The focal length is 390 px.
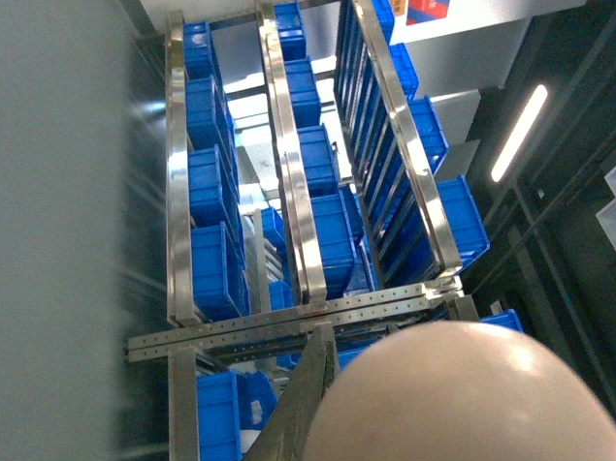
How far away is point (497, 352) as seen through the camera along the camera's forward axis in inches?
2.82

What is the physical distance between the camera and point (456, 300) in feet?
4.33

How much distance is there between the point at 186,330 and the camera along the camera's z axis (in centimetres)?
152.2

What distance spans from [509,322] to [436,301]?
0.902ft

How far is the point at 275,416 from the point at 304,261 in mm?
1395

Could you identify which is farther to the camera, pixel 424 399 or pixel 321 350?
pixel 321 350

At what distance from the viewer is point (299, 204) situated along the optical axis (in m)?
1.58

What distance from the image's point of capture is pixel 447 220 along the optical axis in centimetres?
147.4

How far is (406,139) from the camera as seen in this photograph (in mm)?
1635

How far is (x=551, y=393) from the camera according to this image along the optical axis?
6.6 cm

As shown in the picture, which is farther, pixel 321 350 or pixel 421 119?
pixel 421 119

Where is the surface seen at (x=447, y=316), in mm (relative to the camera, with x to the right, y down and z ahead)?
(511, 316, 1418)

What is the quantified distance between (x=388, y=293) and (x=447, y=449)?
4.803 ft

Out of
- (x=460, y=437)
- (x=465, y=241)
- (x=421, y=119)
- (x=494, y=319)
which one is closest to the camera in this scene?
(x=460, y=437)

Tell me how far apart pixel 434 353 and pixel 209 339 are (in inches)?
60.75

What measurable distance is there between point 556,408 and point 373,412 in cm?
3.1

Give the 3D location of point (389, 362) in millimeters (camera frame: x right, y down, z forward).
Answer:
(16, 26, 77)

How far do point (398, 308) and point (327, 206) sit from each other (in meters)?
0.48

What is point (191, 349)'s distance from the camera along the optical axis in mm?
1396

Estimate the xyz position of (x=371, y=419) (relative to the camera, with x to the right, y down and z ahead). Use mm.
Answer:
(12, 35, 71)

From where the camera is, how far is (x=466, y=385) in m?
0.07

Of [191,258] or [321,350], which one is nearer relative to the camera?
[321,350]

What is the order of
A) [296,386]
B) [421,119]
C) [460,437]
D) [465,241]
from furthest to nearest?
[421,119] → [465,241] → [296,386] → [460,437]
